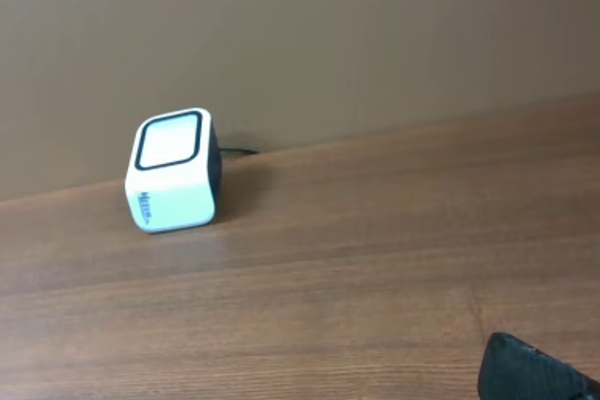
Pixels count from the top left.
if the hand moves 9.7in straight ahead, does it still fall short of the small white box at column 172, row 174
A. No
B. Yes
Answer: B
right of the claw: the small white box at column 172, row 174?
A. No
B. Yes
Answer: A
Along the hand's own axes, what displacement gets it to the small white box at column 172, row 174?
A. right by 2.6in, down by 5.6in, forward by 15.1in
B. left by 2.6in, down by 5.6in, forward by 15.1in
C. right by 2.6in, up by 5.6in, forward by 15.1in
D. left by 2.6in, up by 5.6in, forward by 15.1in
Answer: B
